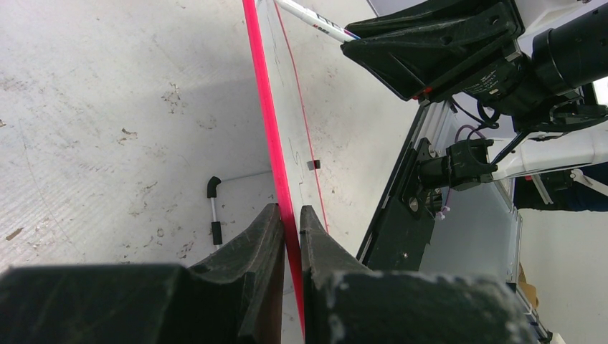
From the viewpoint of this photo, the spot at 505,238 is 91.8cm away.
Comparing the spot at 552,207 and the spot at 395,26, the smaller distance from the camera belongs to the spot at 395,26.
Straight-line distance, the spot at 545,228 to the spot at 528,120: 232.8cm.
Ranking the spot at 545,228 and the spot at 528,120 by depth, the farther comes out as the spot at 545,228.
